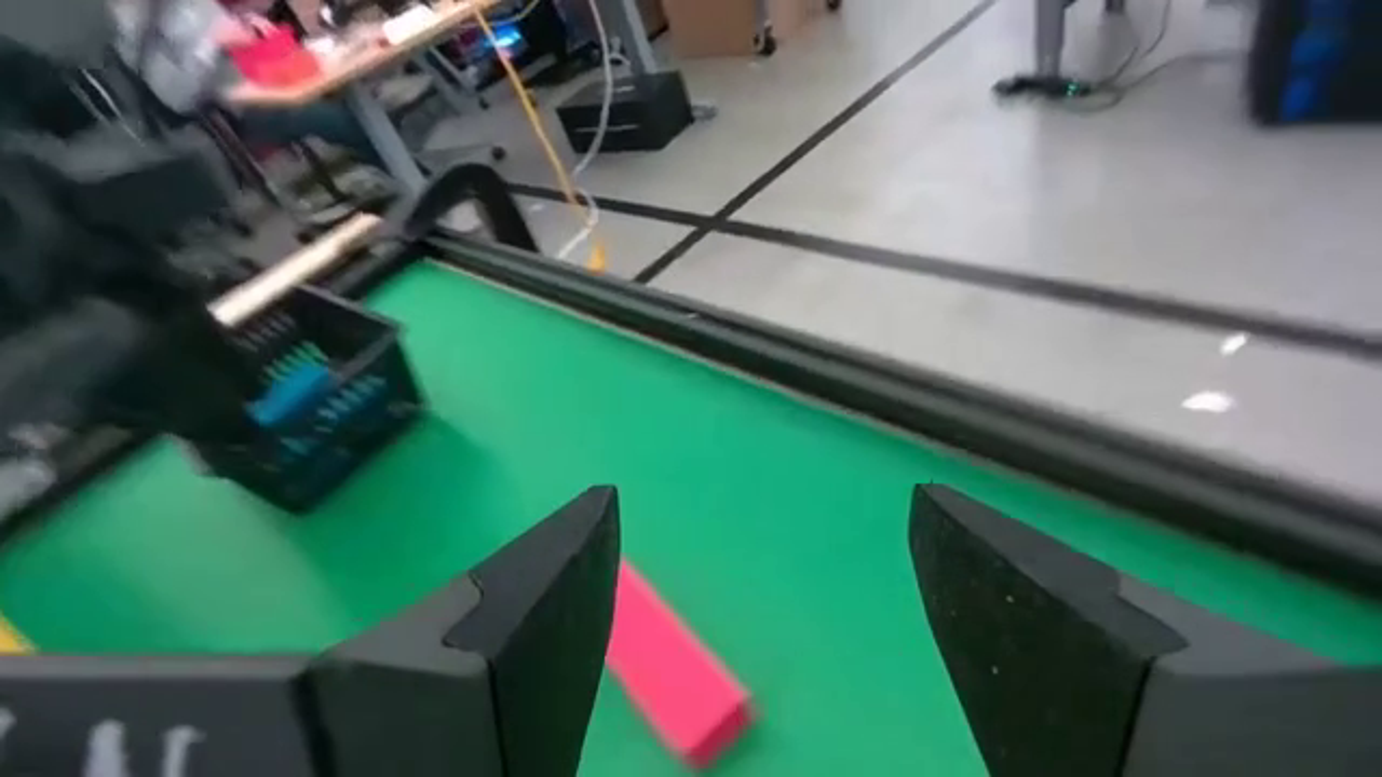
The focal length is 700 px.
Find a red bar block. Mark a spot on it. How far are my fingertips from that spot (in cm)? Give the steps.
Where the fingertips would meet: pixel (761, 509), depth ≈ 10.9 cm
Red bar block: pixel (683, 689), depth ≈ 21.5 cm
Forward = object depth - fingertip depth = 21.5 - 10.9 = 10.6 cm
Right of the fingertips ≈ -1.4 cm
Down from the fingertips ≈ 7.4 cm
Straight-line distance = √(forward² + right² + down²) = √(10.6² + (-1.4)² + 7.4²) = 13.0 cm
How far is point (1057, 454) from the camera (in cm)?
23.6
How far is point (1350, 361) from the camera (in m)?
1.189
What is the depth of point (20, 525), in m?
0.413
